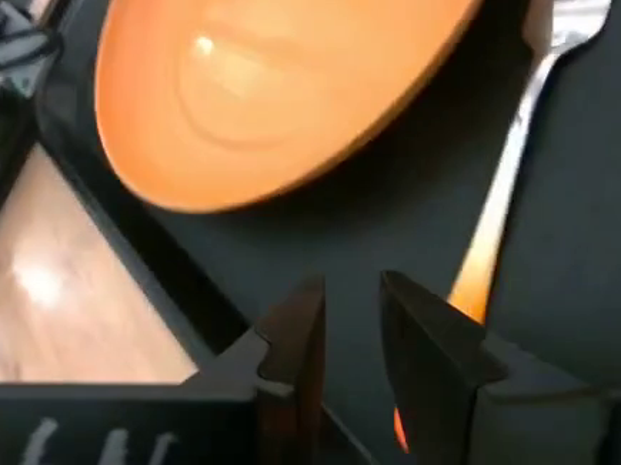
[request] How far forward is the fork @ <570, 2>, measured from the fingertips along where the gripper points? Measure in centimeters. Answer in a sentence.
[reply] The gripper's remaining advance to be level with the fork @ <570, 2> is 7.1 centimeters.
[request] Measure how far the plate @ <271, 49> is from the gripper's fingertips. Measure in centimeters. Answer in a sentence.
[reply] From the fingertips, the distance to the plate comes to 15.7 centimeters.
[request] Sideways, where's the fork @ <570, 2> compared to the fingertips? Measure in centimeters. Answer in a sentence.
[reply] Laterally, the fork @ <570, 2> lies away from the gripper tips by 7.8 centimeters to the right.
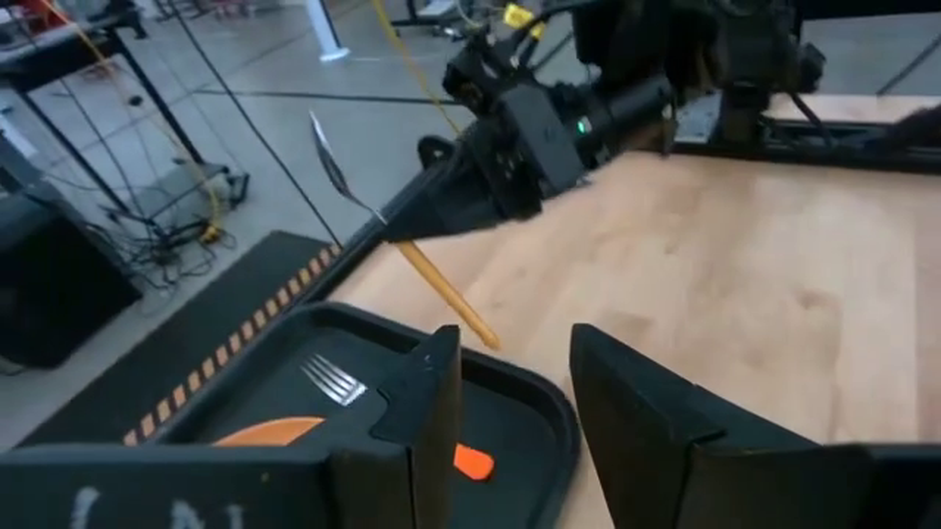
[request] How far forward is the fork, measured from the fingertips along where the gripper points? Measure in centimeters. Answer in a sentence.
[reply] The gripper's remaining advance to be level with the fork is 31.2 centimeters.
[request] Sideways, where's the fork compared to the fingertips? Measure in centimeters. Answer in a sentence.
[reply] Laterally, the fork lies away from the gripper tips by 15.4 centimeters to the left.
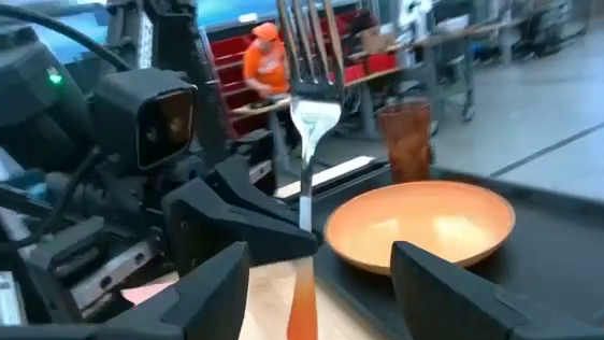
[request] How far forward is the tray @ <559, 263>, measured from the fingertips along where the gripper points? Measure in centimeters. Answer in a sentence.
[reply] The gripper's remaining advance to be level with the tray is 23.2 centimeters.
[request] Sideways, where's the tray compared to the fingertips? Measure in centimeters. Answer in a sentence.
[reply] Laterally, the tray lies away from the gripper tips by 29.1 centimeters to the right.
